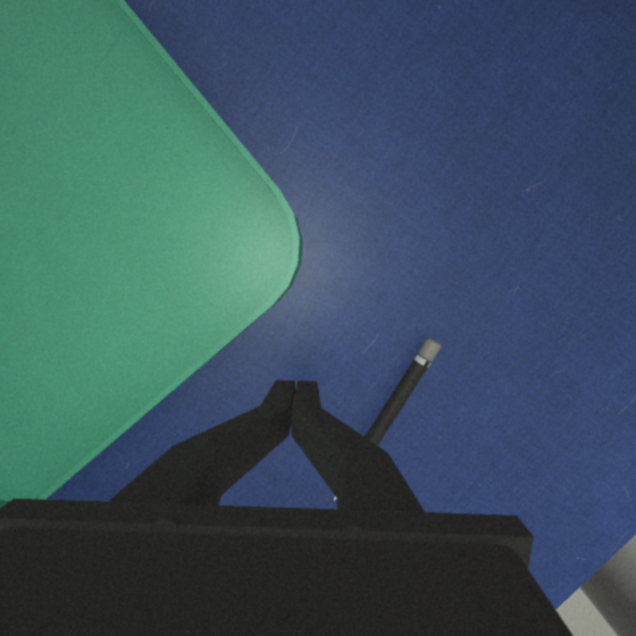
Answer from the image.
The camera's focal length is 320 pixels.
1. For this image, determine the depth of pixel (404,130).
Maybe 137 millimeters.
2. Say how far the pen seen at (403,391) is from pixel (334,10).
They're about 165 millimeters apart.
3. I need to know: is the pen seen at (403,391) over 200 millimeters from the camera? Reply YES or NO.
NO
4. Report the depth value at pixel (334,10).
131 millimeters.
